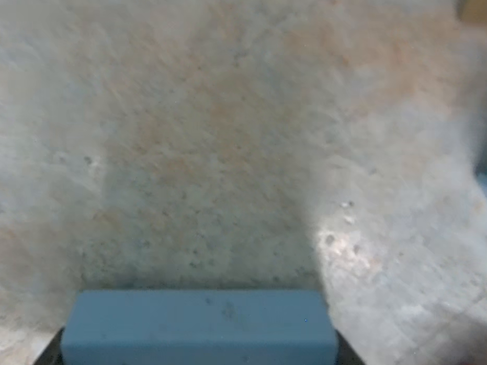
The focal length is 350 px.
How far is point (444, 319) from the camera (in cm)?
9.4
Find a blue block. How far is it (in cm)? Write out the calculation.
Location: (170, 357)
Edge pixels: (63, 359), (336, 357)
Apparent span = √((336 − 63)² + (359 − 357)²) = 273 px
True span ≈ 6.1 cm
Depth = focal length × true span / apparent span = 350 × 6.1 / 273 = 7.8 cm
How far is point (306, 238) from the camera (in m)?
0.088
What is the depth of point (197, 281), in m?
0.094
